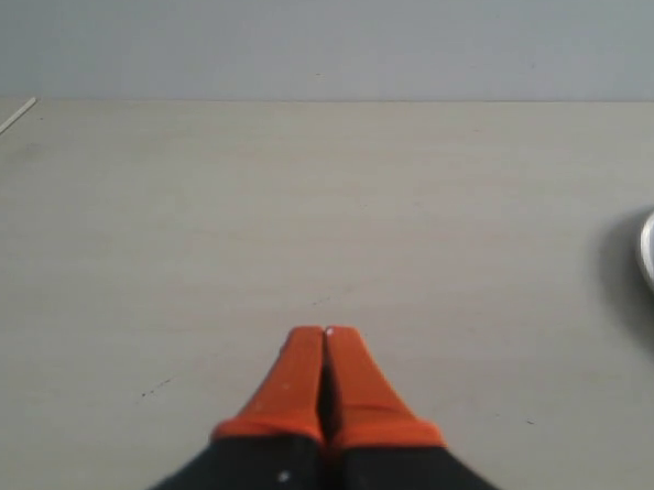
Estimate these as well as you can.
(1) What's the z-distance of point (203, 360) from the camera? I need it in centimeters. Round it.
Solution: roughly 34 cm
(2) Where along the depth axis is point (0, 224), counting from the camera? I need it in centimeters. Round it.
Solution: roughly 46 cm
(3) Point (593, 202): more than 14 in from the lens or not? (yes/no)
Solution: yes
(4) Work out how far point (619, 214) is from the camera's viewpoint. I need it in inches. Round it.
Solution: roughly 18 in
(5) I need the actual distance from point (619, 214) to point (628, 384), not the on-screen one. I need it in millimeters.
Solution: roughly 190 mm
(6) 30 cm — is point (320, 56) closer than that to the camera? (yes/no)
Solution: no
